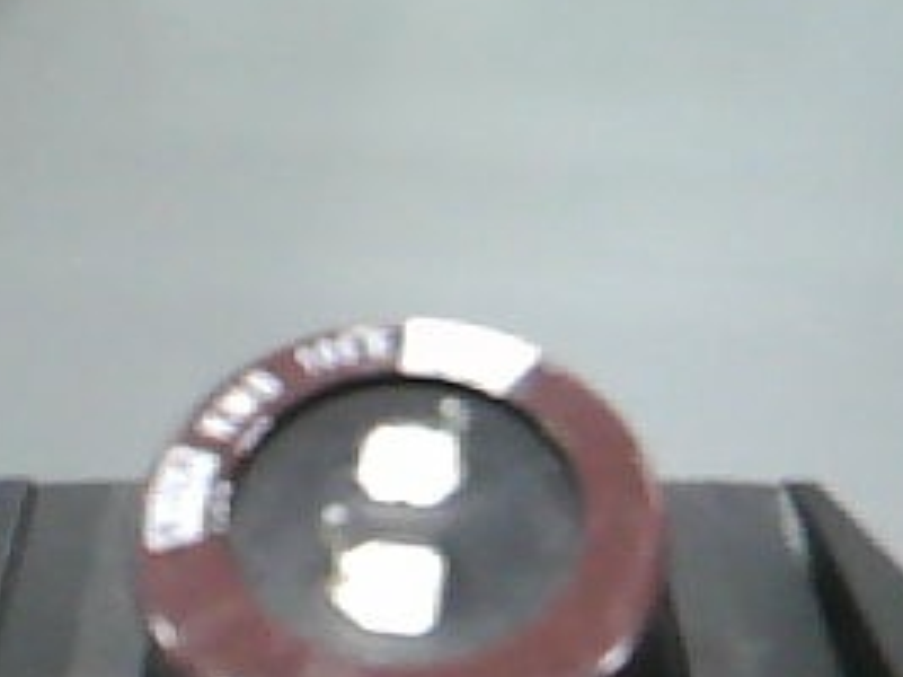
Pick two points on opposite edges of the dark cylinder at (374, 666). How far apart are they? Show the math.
Real size ~ 2.7 cm
Edges: (157, 666), (640, 666)
Size in the image = 640 - 157 = 483 px
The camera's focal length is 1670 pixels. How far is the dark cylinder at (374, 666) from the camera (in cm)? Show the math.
Distance from the camera = focal length * real size / size in the image = 1670 * 2.7 / 483 = 9.3 cm
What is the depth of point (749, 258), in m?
1.910
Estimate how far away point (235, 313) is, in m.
1.853
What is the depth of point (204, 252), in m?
1.952
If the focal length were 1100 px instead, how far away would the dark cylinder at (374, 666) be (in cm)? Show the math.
Distance from the camera = focal length * real size / size in the image = 1100 * 2.7 / 483 = 6.1 cm
